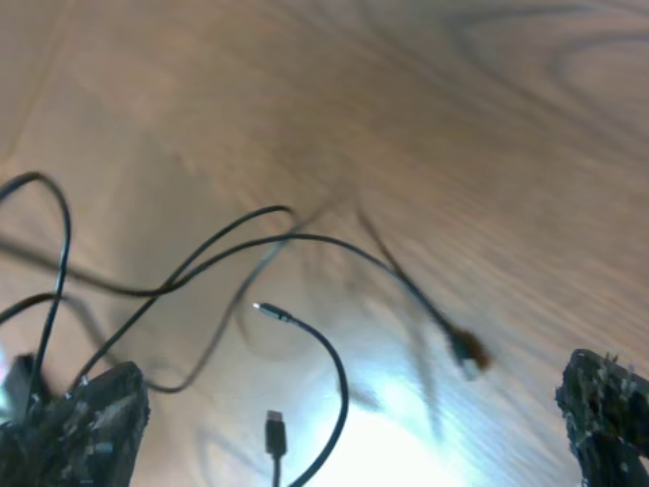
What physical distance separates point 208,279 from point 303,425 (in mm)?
191

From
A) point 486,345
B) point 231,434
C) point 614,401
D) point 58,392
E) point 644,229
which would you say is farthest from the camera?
point 58,392

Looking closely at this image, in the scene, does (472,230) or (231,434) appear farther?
(231,434)

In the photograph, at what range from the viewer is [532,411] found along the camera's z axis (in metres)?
0.29

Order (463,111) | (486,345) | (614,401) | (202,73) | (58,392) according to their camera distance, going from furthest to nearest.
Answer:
(58,392)
(202,73)
(463,111)
(486,345)
(614,401)

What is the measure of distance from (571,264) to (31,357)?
0.74m

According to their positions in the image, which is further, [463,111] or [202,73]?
[202,73]

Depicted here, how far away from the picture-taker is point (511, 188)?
1.065ft

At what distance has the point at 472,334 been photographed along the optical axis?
0.33 meters

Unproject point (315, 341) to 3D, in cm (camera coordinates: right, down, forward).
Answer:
(-0.8, 8.9, 40.1)

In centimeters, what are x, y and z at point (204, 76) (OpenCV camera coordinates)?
(-14.9, -20.8, 54.9)

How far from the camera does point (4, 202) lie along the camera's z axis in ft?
2.69

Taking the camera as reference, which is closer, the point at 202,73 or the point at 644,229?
the point at 644,229

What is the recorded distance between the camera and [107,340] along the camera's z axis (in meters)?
0.58

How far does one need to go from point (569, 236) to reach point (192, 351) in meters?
0.39

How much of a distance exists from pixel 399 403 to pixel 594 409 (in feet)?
0.92

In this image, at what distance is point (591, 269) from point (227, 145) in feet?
1.26

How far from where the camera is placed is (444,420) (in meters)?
0.33

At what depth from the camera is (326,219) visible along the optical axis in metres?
0.41

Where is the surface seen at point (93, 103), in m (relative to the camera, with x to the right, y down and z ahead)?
(-0.360, -0.219, 0.692)

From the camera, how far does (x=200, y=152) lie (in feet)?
1.74

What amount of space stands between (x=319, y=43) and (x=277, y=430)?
0.38 m

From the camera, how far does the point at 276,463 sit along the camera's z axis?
0.41 metres
